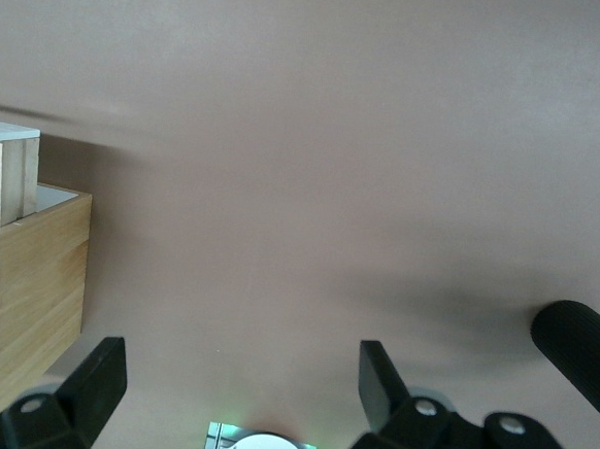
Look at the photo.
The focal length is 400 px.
how far ahead along the gripper direction is the box located at (13,295)
Measure in centimetres. Format: JSON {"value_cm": 30.3}
Is the box located at (13,295) positioned to the left or right of the gripper in this frame? Format: JSON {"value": "left"}
